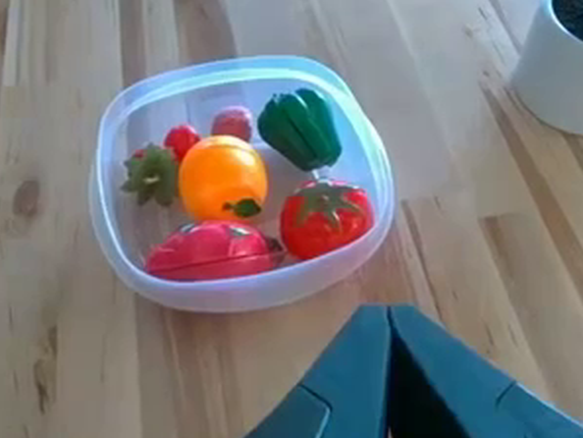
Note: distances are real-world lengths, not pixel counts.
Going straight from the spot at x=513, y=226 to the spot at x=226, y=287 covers 197 mm.
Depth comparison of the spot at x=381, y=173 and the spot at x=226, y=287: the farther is the spot at x=381, y=173.
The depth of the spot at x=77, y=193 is 434 mm.
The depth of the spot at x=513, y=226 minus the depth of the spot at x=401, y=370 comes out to 333 mm.
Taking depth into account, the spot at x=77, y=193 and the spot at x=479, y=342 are 278 mm apart.
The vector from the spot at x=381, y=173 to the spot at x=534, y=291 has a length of 122 mm.
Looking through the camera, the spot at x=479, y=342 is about 372 mm away.
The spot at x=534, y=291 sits 392 mm from the camera.
